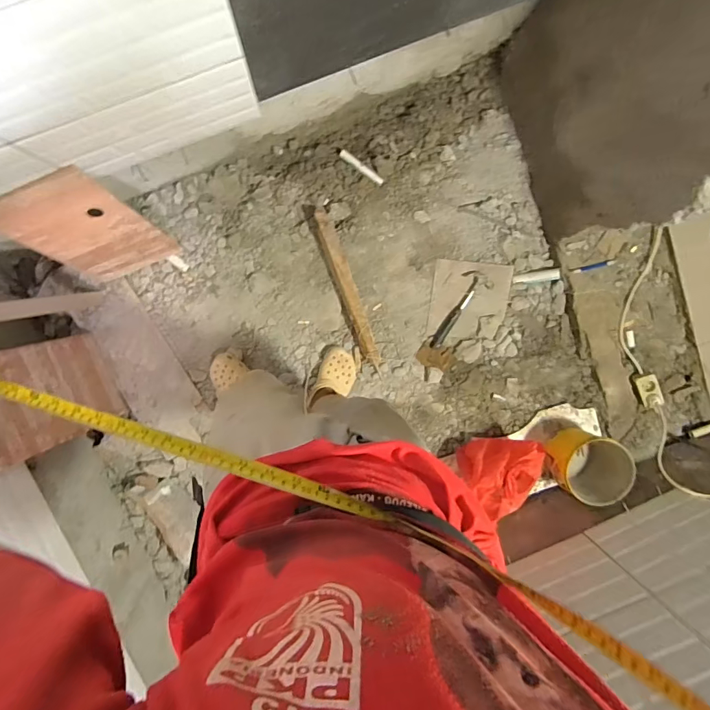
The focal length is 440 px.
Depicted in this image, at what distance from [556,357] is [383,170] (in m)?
0.816

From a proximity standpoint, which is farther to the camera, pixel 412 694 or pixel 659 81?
pixel 659 81

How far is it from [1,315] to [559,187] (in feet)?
4.875

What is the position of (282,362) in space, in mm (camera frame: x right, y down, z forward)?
(-228, 23, 1381)

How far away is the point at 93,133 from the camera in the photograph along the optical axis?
799mm

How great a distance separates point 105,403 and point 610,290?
1567 millimetres

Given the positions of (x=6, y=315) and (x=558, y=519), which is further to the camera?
(x=558, y=519)

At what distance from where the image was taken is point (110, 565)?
121.6cm

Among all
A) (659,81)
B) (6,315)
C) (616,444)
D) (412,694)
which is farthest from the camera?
(616,444)

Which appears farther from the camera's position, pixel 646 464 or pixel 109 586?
pixel 646 464

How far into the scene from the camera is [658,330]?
1467 millimetres

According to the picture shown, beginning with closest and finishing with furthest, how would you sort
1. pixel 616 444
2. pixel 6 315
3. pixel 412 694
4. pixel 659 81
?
pixel 412 694 < pixel 659 81 < pixel 6 315 < pixel 616 444

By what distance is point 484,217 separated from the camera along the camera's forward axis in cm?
135.8

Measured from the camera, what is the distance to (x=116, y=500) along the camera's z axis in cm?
135.6

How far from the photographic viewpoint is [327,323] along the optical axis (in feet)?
4.521

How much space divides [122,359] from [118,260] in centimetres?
28.6

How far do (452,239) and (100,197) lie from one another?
0.940 m

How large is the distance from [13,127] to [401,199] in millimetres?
922

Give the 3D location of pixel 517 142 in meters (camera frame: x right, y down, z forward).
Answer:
(0.481, -0.631, 1.312)

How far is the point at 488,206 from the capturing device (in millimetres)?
1350

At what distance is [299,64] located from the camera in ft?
2.762

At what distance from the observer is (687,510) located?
116.7cm

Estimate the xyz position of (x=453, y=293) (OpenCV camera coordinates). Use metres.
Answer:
(0.308, -0.194, 1.387)
